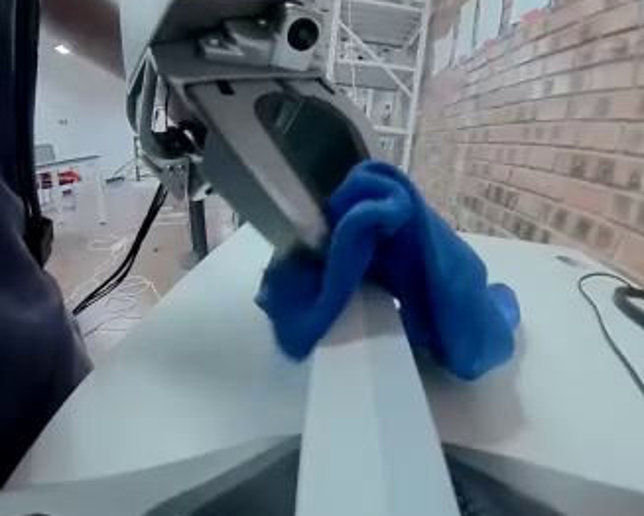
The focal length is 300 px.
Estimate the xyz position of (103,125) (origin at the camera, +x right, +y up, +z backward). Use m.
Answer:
(-2.817, 1.728, -3.296)

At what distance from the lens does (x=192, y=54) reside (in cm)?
11.7

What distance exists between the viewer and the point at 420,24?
5.651 feet

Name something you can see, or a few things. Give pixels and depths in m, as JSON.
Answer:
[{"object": "white rack", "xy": [381, 32], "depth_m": 2.106}]

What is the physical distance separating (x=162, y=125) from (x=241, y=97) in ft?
0.159

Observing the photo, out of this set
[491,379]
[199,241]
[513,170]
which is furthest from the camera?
[199,241]

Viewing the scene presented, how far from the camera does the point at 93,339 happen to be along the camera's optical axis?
121.6cm

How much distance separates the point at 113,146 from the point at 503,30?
426.0cm

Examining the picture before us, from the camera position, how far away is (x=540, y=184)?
60.0 centimetres

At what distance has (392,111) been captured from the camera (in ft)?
8.058

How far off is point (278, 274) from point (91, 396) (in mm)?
118

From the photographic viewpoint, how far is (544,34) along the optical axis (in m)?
0.554

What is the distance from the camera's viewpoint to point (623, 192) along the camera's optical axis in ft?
1.164

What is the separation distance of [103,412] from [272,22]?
20.5 cm

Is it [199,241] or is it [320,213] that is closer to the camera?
[320,213]

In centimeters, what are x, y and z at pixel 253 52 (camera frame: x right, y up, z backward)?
(-3.5, 9.9, -12.9)

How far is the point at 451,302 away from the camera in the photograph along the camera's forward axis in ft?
0.374

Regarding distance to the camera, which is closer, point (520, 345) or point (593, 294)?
point (520, 345)
